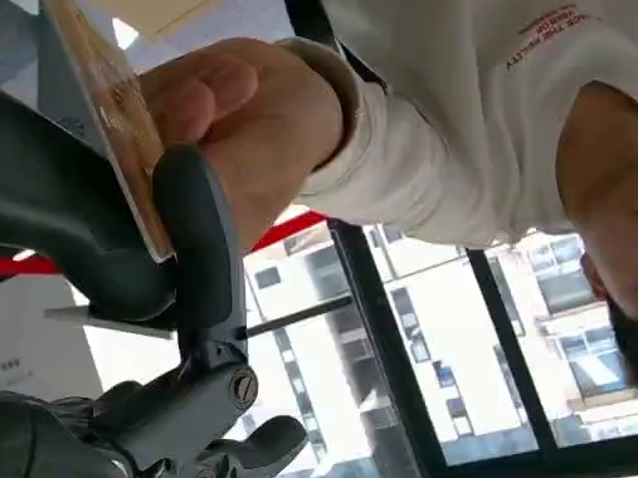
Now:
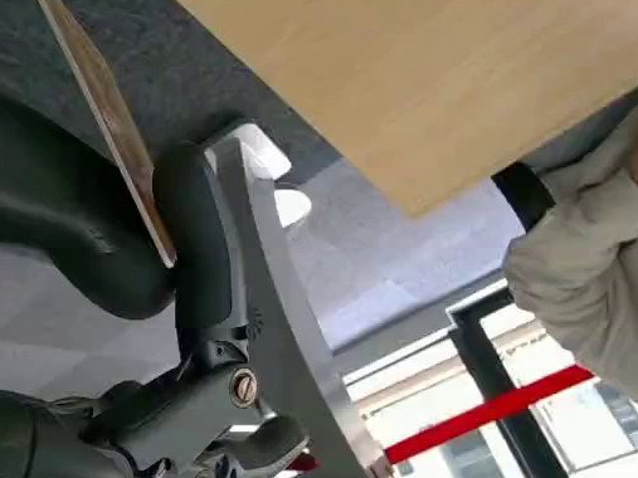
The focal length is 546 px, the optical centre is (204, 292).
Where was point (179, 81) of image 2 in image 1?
out of view
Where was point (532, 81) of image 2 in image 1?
out of view
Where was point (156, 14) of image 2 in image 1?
out of view
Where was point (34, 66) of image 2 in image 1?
out of view
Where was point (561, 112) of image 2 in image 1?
out of view
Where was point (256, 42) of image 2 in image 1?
out of view
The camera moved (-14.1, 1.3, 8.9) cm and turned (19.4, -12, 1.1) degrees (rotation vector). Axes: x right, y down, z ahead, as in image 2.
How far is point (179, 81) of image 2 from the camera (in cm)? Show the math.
Same point in image 1: out of view, so can't triangulate
Depth by eye ≈ 127.3 cm
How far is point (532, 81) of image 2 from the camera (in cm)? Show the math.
Same point in image 1: out of view, so can't triangulate
Depth by eye ≈ 41.1 cm
